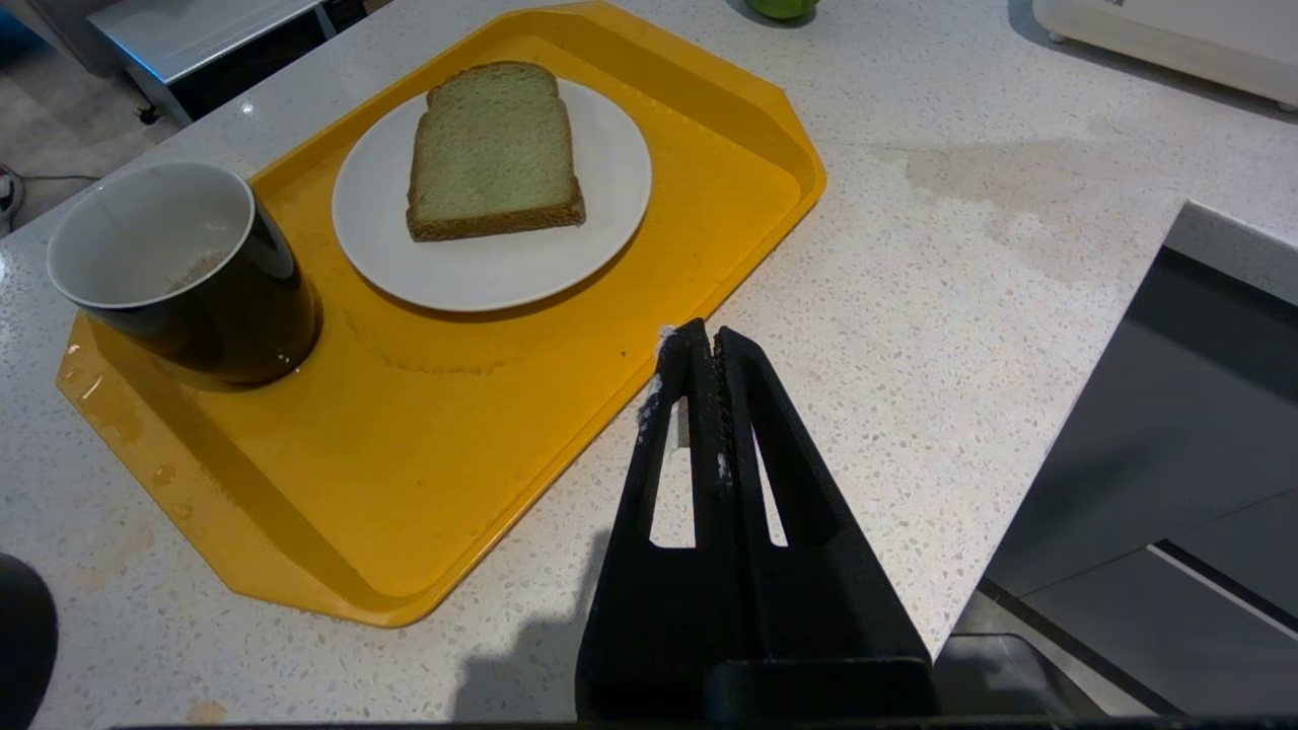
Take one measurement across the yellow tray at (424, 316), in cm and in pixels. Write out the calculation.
Real size ~ 42.9 cm
Opposite edges: (178, 527), (725, 61)
Size in the image = sqrt((725 - 178)**2 + (527 - 61)**2) = 719 px
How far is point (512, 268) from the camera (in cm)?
40.1
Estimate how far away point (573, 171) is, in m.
0.44
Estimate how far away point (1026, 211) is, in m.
0.43
